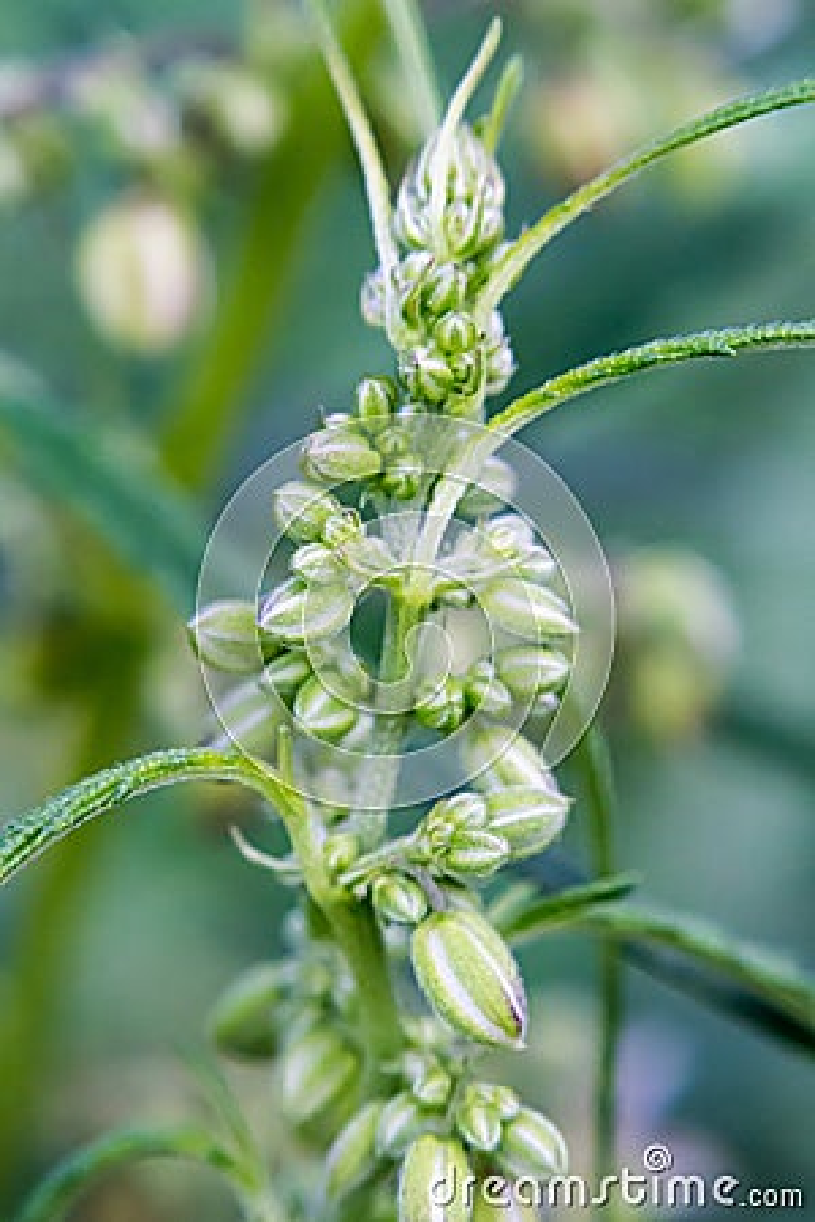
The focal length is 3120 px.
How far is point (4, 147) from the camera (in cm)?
15.3
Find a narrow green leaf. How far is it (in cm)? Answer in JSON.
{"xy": [566, 905], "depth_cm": 10.2}
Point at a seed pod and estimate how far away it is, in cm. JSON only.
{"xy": [471, 978], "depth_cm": 9.5}
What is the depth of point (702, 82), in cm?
16.9
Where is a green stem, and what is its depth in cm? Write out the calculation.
Position in the image: (612, 951)
Endpoints: (596, 729), (607, 1174)
Span in pixels = √((607 - 596)² + (1174 - 729)²) = 445 px
True span ≈ 1.6 cm
Distance from the camera = focal length · true span / span in pixels = 3120 · 1.6 / 445 = 11.2 cm
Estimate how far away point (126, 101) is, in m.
0.154
